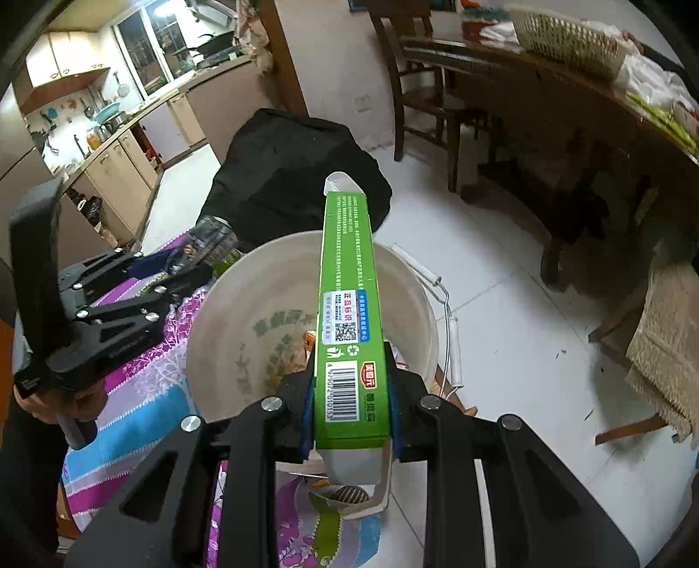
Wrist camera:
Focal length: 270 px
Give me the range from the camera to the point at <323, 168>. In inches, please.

40.1 in

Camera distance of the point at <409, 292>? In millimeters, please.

241 mm

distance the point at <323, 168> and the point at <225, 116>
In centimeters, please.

81.7 cm

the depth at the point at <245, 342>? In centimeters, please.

32.2 cm

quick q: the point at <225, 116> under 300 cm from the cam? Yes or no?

yes

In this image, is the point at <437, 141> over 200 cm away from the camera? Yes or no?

no

